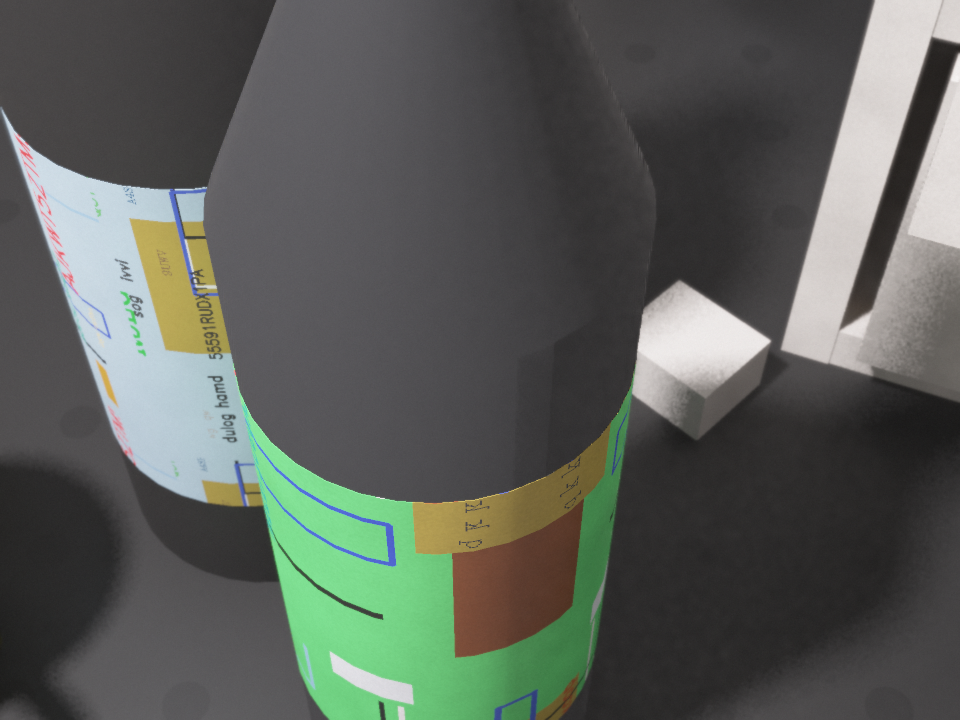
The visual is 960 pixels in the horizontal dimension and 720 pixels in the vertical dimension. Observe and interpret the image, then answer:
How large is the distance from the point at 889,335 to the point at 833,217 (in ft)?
0.135

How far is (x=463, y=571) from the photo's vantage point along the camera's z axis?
0.246 metres

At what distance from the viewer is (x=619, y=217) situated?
20.8 centimetres

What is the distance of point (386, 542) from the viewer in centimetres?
24.0

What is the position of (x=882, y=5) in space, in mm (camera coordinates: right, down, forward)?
(103, -91, 342)

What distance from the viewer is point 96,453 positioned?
1.376 ft

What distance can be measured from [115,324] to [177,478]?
0.059 meters

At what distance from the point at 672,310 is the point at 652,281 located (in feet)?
0.130

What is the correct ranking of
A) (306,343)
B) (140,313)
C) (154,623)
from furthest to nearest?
(154,623)
(140,313)
(306,343)

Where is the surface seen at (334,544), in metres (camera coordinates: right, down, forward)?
(-0.027, 0.034, 0.247)

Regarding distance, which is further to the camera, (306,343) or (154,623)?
(154,623)

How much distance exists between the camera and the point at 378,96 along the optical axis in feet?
0.599

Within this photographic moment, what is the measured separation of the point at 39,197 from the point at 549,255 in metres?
0.146

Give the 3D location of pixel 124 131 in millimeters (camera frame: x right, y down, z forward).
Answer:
(-69, -44, 260)

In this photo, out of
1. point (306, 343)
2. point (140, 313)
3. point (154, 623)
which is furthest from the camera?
point (154, 623)

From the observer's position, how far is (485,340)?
200 millimetres

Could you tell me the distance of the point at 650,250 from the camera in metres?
0.222

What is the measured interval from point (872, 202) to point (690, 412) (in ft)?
0.275

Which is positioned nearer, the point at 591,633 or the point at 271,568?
the point at 591,633

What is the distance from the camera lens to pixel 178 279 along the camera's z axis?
11.47 inches

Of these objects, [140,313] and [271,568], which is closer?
[140,313]

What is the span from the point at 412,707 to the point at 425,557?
0.062 meters

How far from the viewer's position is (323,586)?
0.865 ft
